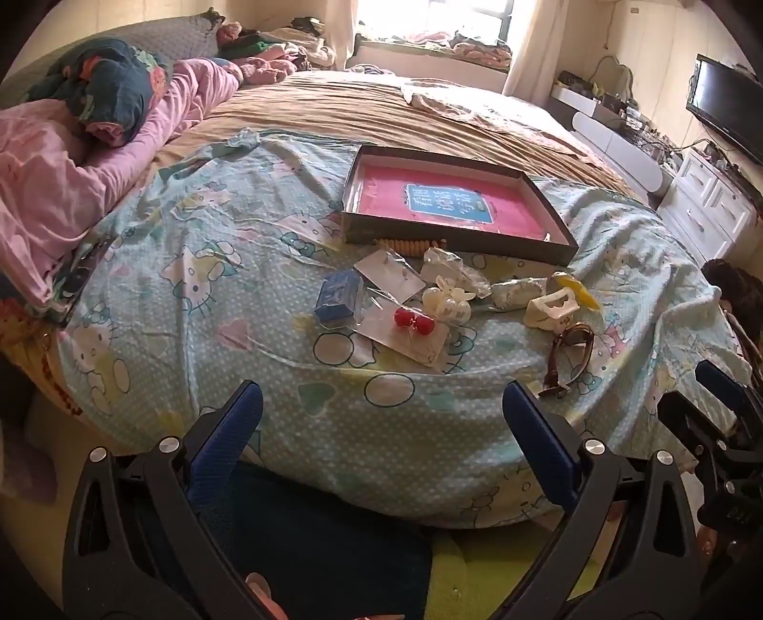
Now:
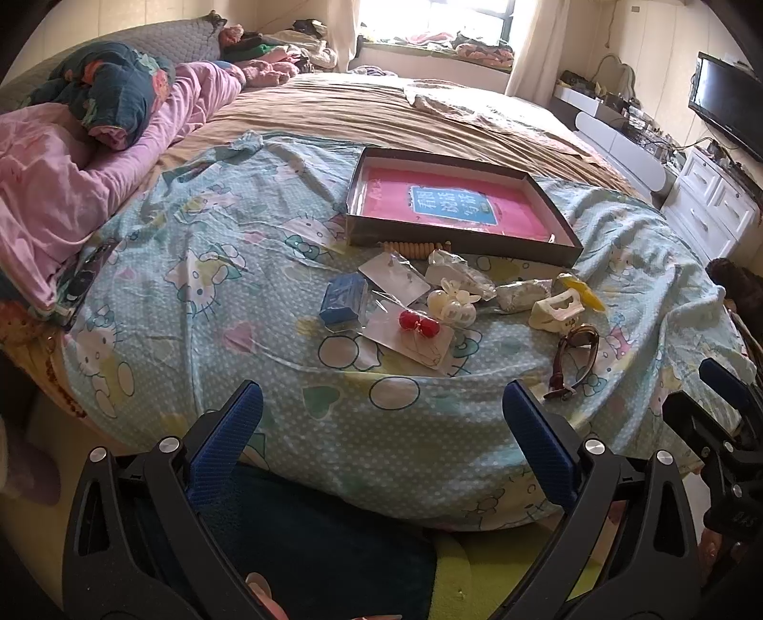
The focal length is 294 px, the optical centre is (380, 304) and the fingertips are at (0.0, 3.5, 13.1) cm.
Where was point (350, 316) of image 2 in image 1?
[345, 313]
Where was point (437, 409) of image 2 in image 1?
[431, 407]
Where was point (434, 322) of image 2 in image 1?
[429, 319]
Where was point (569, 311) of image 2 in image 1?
[564, 309]
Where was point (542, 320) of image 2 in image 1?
[537, 318]
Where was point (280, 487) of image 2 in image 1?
[277, 484]
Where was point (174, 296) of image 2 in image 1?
[170, 293]
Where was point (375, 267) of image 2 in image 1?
[371, 264]
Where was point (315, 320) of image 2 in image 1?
[311, 317]
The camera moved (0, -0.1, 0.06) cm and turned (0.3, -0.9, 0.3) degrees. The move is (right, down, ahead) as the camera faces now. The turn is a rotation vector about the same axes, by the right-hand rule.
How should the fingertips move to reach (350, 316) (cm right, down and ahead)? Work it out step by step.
In image 1: (345, 313)
Lens distortion: small
Corrected for the turn = (345, 313) rotated by (-0.3, 0.9, -0.3) degrees = (350, 315)
Shift in y = 315 - 316 = -1 px, too small to triangulate
Depth by eye ≈ 22.8 cm
Right of the camera = (x - centre x) × depth / focal length = (350 - 380) × 22.8 / 294 = -2.3 cm
Down from the camera = (y - centre y) × depth / focal length = (316 - 304) × 22.8 / 294 = 0.9 cm
From the fingertips = (right, down, depth) - fingertips = (-2.3, 0.9, 22.8) - (0.0, 3.5, 13.1) = (-2.3, -2.6, 9.7) cm
Is that point where the fingertips would close? no
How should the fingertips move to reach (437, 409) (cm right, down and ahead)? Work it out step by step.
In image 1: (431, 407)
Lens distortion: small
Corrected for the turn = (431, 407) rotated by (-0.3, 0.9, -0.3) degrees = (436, 409)
Shift in x = 436 - 437 = -1 px, too small to triangulate
Depth by eye ≈ 20.2 cm
Right of the camera ≈ 4.1 cm
Down from the camera ≈ 7.7 cm
From the fingertips = (right, down, depth) - fingertips = (4.1, 7.7, 20.2) - (0.0, 3.5, 13.1) = (4.1, 4.2, 7.1) cm
Is that point where the fingertips would close? no
